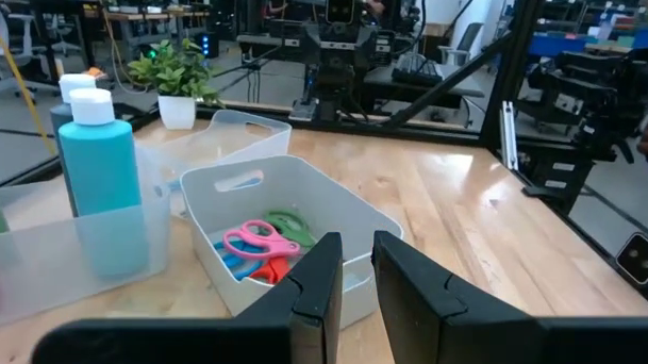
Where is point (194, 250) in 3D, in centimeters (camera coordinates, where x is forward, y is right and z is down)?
(36.2, -13.7, 7.3)

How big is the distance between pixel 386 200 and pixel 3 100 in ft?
14.442

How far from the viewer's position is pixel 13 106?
3.189 m

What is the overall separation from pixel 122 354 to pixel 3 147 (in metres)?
3.335

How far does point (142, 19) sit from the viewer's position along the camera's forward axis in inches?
161.19

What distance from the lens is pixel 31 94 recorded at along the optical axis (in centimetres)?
348.3

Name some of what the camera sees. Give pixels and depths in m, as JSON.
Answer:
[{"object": "scissors", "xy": [261, 243], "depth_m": 0.350}]

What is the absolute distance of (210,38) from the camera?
18.928ft

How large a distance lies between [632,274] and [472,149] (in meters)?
0.406

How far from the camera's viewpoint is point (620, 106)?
0.703m

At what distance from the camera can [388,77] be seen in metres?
1.056

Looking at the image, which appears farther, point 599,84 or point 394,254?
point 599,84

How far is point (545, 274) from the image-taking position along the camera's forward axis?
382 millimetres

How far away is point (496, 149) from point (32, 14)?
172.80 inches

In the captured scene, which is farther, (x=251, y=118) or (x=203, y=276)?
(x=251, y=118)

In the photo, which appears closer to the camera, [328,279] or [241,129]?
[328,279]

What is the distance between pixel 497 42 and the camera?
672 mm

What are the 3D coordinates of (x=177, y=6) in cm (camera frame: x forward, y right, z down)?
(512.6, -221.1, -263.2)
